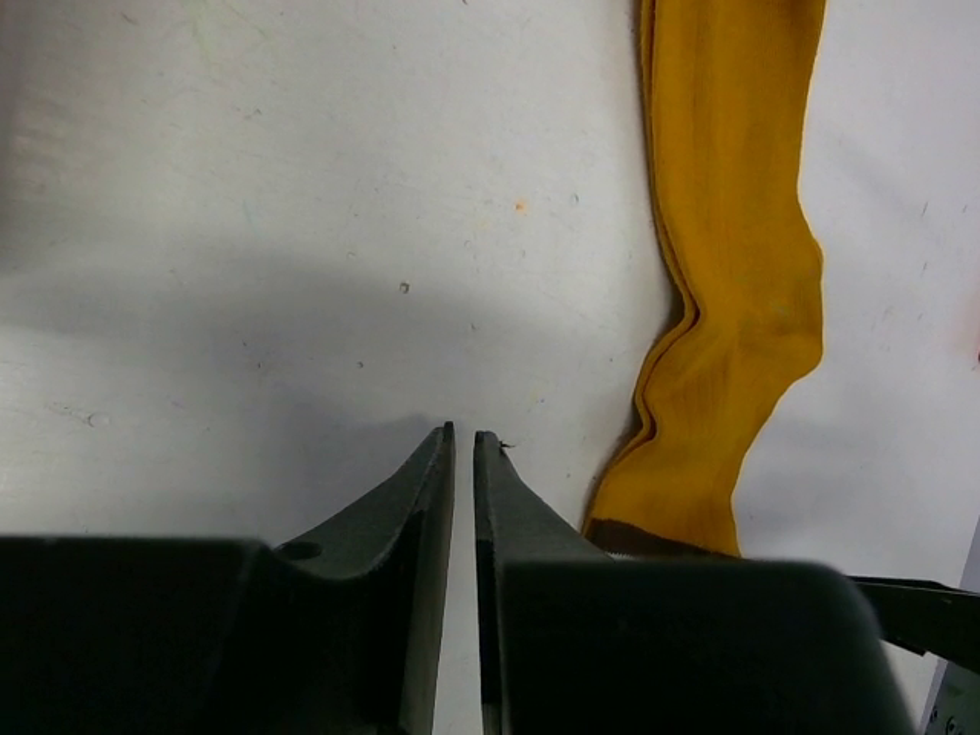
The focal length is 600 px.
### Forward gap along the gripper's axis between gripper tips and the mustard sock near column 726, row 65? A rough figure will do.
13 centimetres.

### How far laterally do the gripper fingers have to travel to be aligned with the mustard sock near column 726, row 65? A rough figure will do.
9 centimetres right.

